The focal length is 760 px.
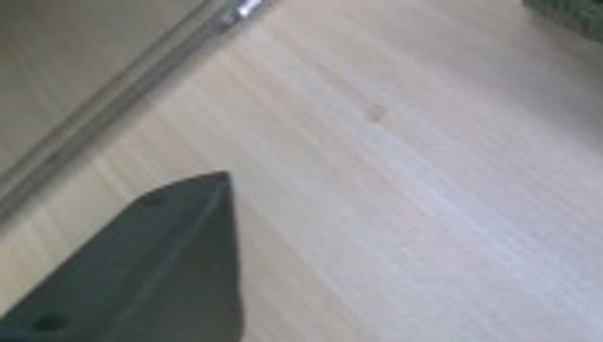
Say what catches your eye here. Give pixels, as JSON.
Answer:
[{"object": "clear lid", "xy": [57, 22]}]

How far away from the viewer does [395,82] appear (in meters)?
0.216

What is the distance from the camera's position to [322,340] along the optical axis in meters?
0.180

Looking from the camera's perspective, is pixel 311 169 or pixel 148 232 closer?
pixel 148 232

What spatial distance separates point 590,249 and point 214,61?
15.0cm

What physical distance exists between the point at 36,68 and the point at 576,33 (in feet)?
0.687

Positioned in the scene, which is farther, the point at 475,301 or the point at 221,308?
the point at 475,301

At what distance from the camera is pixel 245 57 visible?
0.841 ft

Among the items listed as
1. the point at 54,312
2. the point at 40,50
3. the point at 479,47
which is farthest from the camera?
the point at 40,50

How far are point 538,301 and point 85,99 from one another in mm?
186

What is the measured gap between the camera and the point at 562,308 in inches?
6.01

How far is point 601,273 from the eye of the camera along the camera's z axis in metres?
0.152

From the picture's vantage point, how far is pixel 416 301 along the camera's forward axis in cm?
17.2

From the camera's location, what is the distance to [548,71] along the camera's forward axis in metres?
0.190

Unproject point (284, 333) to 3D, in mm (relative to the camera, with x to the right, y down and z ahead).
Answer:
(-3, 39, 187)

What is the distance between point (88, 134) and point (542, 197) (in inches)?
6.31

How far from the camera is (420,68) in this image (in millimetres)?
215

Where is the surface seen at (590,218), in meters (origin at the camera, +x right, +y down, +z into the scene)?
(0.065, 0.011, 0.161)
